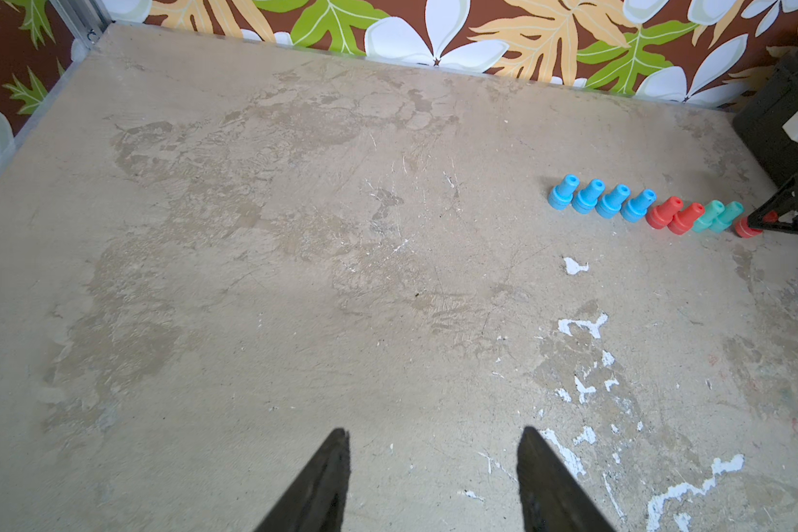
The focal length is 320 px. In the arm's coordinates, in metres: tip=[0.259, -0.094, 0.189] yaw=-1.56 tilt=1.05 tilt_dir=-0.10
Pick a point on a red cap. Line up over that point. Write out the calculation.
Red cap: pixel (661, 214)
Going straight down, the gripper lands at: (390, 468)
Offset right in the image ≈ 0.319 m
Offset up in the image ≈ 0.260 m
Image right, in the arm's axes = (cos(yaw), sin(yaw)) = (cos(-1.56), sin(-1.56)) = (0.011, -1.000)
Image up, in the arm's axes = (-sin(yaw), cos(yaw)) = (1.000, 0.011)
Move = offset right × image right + offset up × image up = 0.319 × (0.011, -1.000) + 0.260 × (1.000, 0.011) = (0.264, -0.316) m
New position = tip + move = (0.259, -0.094) + (0.264, -0.316) = (0.523, -0.410) m
Length of the move = √(0.264² + (-0.316)²) = 0.412 m
Lined up already (within 0.02 m)? 0.412 ≥ 0.02, so no
